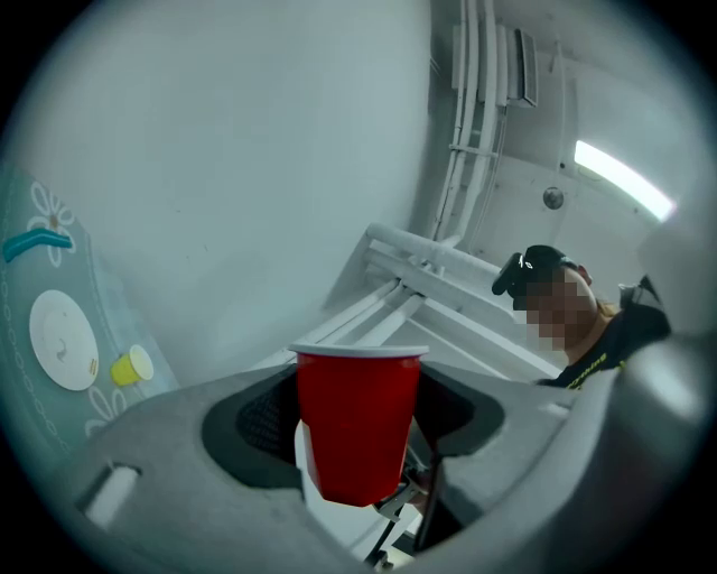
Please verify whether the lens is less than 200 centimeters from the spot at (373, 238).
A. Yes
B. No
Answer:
A
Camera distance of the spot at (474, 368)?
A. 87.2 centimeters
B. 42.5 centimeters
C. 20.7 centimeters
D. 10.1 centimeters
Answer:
A
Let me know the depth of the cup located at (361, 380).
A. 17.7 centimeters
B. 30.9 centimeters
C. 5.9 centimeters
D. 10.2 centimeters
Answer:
C
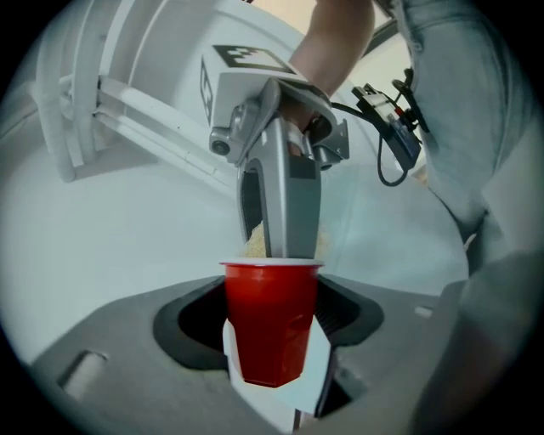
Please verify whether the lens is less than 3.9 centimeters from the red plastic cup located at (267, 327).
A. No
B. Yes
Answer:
A
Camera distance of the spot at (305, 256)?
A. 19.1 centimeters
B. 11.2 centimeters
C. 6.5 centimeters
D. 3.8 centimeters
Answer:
C
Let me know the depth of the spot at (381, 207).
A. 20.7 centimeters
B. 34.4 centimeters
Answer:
B
